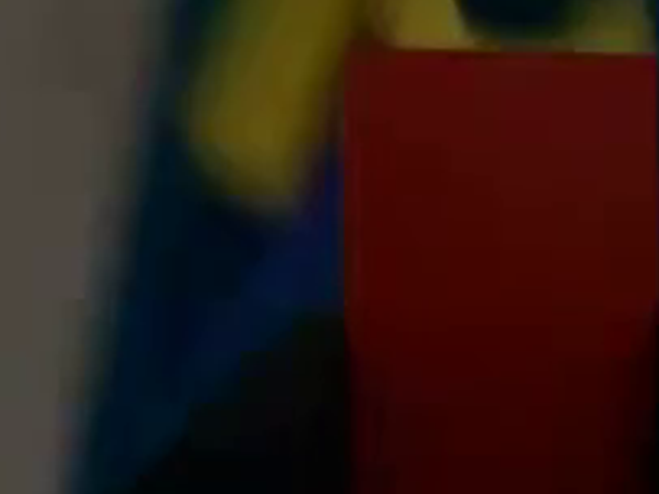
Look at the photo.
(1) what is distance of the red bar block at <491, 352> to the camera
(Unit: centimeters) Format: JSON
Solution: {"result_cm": 9.2}
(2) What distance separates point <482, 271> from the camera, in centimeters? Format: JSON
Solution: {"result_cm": 9.3}
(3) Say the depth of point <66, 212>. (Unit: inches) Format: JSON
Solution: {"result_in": 10.0}
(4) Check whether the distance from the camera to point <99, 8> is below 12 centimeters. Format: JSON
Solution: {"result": false}
